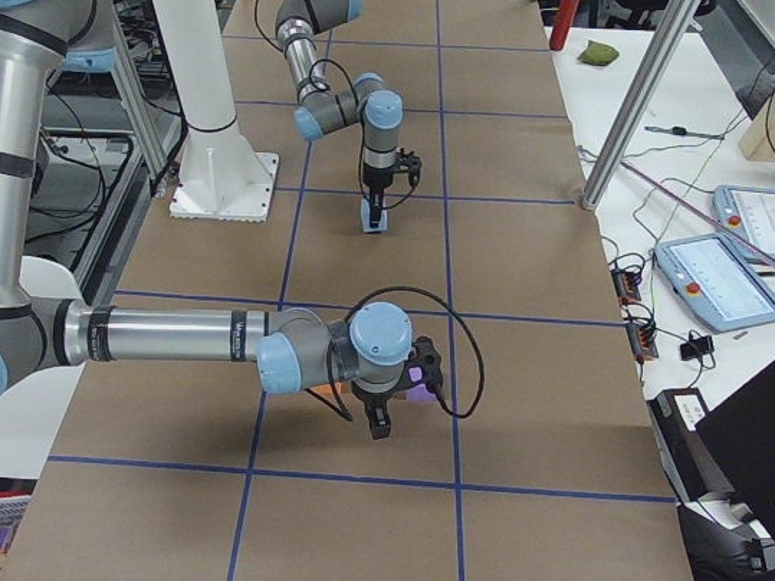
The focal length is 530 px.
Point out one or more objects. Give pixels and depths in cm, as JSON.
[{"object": "aluminium frame post", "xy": [644, 97], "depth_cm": 115.5}, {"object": "red bottle", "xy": [567, 12], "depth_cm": 198.3}, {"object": "small orange circuit board", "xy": [627, 284], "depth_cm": 137.7}, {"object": "green cloth pouch", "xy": [595, 53], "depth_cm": 204.1}, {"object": "black laptop", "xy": [761, 435], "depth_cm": 86.6}]
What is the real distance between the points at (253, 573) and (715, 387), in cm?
110.4
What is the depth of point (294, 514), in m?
0.97
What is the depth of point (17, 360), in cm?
61.2
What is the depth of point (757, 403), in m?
0.87
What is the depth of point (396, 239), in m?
1.37
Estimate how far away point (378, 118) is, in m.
1.11
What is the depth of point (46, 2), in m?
0.53
